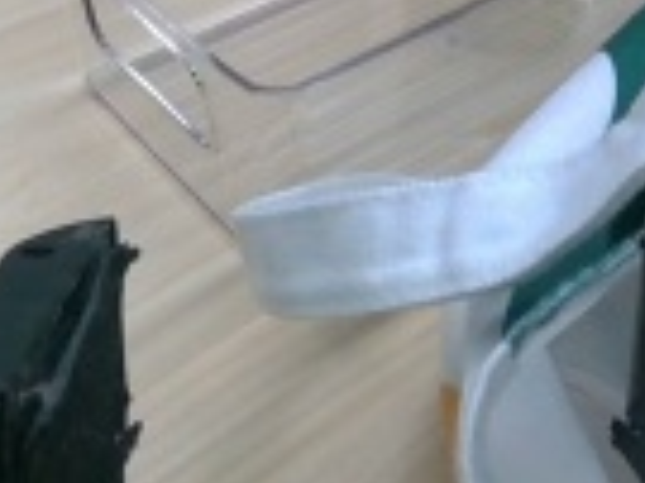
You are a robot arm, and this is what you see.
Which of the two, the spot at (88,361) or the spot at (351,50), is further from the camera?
The spot at (351,50).
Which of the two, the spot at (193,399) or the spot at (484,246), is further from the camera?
The spot at (193,399).
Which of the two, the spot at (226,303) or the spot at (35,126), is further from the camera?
The spot at (35,126).
